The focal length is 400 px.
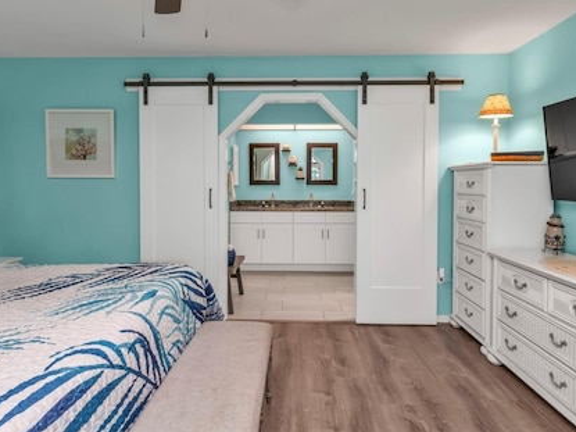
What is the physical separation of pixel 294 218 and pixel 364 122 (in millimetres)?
2331

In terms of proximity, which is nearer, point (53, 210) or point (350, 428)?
point (350, 428)

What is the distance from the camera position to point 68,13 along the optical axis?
263 cm

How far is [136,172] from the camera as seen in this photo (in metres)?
3.70

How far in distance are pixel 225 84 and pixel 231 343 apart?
240cm

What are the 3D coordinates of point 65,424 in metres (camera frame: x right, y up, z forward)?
(-0.60, -0.56, 1.11)

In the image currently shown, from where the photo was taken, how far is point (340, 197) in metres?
6.11

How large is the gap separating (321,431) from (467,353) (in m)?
1.50

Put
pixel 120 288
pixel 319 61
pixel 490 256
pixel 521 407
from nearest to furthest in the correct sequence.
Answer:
pixel 120 288
pixel 521 407
pixel 490 256
pixel 319 61

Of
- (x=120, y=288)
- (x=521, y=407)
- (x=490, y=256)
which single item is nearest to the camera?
(x=120, y=288)

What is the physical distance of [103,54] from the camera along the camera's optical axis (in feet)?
11.6

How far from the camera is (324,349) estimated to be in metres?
3.15

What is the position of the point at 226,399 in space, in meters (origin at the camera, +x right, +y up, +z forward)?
(-0.22, -0.66, 1.50)

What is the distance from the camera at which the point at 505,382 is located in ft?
8.72

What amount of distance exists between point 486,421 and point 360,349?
42.0 inches

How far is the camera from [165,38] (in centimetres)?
312

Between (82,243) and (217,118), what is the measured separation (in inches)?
67.6

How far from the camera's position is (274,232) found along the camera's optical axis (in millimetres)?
5669

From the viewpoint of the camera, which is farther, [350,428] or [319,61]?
[319,61]

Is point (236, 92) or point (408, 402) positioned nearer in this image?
point (408, 402)

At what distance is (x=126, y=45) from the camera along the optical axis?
327cm

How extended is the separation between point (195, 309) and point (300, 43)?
88.4 inches

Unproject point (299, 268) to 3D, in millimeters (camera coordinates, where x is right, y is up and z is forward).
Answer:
(149, -727, 5710)
